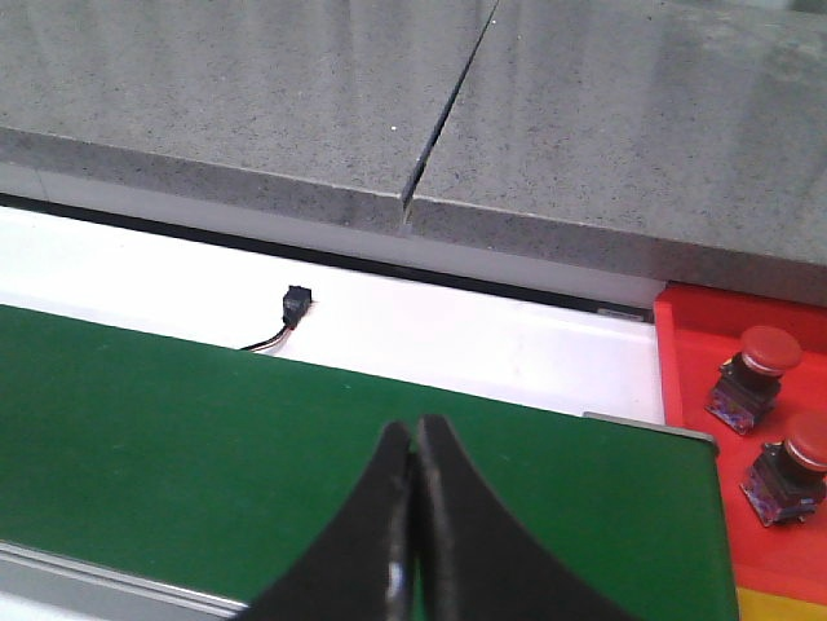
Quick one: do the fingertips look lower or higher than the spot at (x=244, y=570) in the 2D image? higher
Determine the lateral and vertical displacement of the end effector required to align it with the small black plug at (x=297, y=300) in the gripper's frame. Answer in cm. left: 9.9 cm, down: 12.0 cm
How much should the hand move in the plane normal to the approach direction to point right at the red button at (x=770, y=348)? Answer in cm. right: 23.2 cm, down: 10.9 cm
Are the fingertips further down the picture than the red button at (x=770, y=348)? yes
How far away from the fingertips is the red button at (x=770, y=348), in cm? 38.4 cm
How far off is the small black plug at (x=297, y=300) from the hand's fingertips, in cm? 42.9 cm
